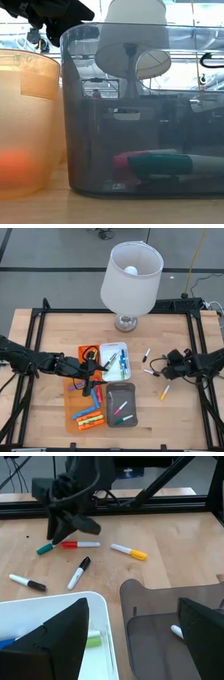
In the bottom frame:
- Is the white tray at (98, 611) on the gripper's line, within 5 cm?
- No
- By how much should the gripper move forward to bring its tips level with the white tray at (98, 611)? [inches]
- 5.3 in
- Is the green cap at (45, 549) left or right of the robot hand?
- Left
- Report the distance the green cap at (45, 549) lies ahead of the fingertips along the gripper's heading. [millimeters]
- 340 mm
